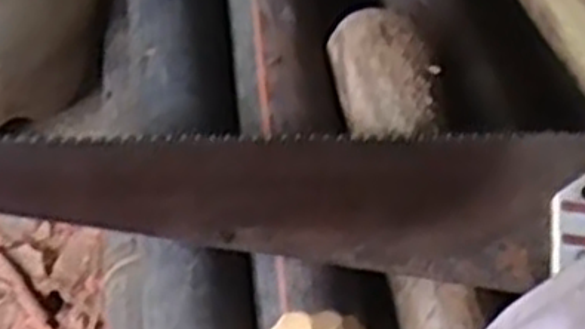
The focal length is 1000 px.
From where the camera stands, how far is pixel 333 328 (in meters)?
0.516

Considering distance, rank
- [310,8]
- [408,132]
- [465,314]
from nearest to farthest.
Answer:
[465,314]
[408,132]
[310,8]

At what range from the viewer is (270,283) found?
535 mm

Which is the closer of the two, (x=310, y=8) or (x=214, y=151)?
(x=214, y=151)

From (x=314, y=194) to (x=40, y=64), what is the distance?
0.814 ft

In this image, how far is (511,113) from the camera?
0.658 m

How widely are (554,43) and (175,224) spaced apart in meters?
0.315

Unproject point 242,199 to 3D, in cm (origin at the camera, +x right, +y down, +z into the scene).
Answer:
(-2.7, 1.9, 54.0)

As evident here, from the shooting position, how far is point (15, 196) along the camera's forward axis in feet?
1.740

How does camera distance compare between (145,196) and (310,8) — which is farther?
(310,8)

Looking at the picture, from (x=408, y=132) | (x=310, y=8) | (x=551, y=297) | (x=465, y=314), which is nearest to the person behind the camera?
(x=551, y=297)

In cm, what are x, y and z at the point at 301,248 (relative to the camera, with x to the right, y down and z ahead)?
(0.5, 4.5, 53.6)

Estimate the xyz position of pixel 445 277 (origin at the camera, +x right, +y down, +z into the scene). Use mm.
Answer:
(82, 61, 534)

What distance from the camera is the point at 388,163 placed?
0.564m

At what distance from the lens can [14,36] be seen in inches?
26.30

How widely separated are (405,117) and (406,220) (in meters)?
0.069

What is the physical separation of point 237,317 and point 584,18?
0.317 metres

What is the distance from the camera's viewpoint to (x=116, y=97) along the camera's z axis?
69.4 centimetres

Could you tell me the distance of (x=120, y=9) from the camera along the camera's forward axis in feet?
2.382

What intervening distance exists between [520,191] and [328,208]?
11.3cm

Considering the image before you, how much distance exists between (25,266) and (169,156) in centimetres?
18.5

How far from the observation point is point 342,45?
0.625m

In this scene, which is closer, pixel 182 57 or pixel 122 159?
pixel 122 159
